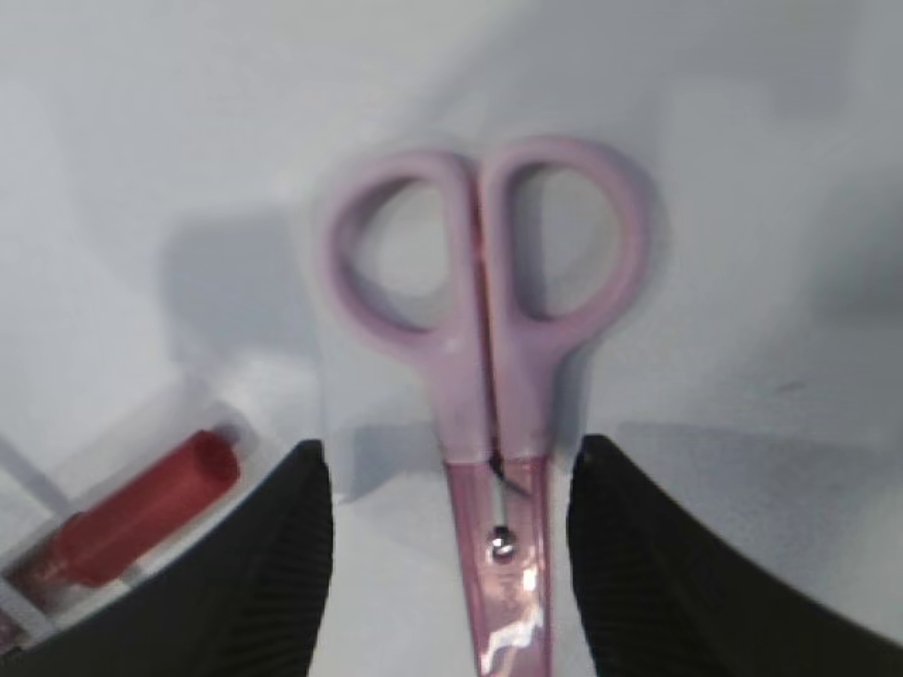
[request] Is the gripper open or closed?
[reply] The gripper is open.
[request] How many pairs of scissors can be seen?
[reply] There is one pair of scissors.
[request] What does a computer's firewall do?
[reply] A firewall controls which network traffic is allowed in and out of a computer.
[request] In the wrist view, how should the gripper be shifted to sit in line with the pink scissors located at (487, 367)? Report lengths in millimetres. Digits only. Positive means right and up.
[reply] [7, 15]
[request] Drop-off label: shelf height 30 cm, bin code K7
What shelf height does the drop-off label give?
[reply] The label gives a shelf height of 30 cm.
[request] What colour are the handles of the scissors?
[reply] Pale pink
